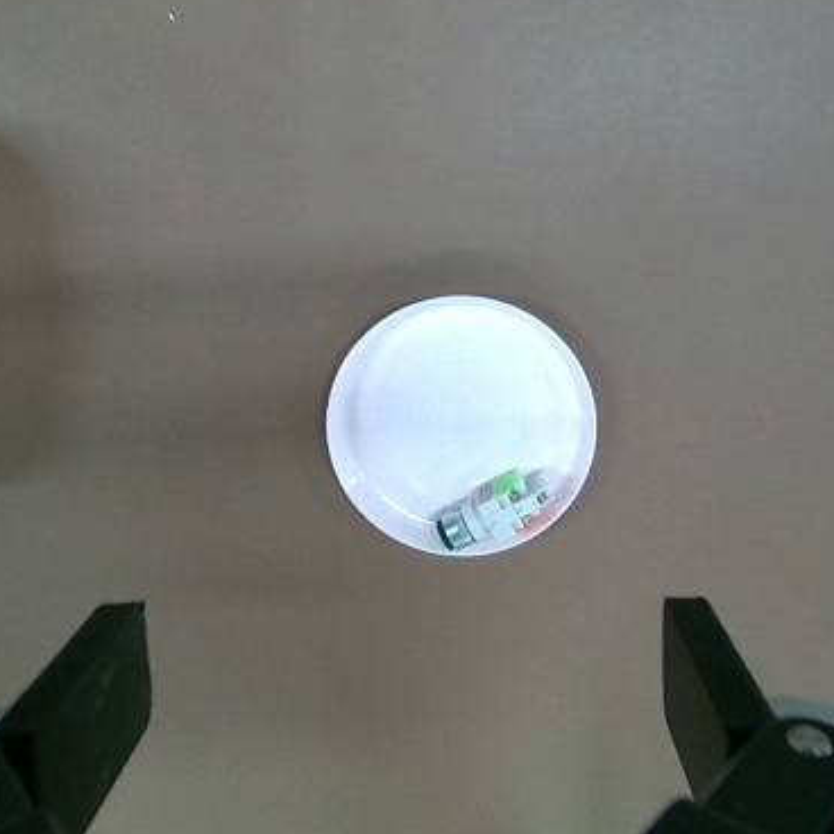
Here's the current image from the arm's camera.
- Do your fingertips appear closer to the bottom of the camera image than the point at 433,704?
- No.
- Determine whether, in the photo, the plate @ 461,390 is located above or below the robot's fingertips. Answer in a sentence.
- The plate @ 461,390 appears above the robot's fingertips in the photo.
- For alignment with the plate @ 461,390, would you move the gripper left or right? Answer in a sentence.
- Relative to my fingers, the plate @ 461,390 is on my right.
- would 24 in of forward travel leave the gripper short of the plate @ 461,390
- no
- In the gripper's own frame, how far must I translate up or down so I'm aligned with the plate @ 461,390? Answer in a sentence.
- The up/down offset of the plate @ 461,390 from the tool axis, in the gripper frame, is 2.2 in down.
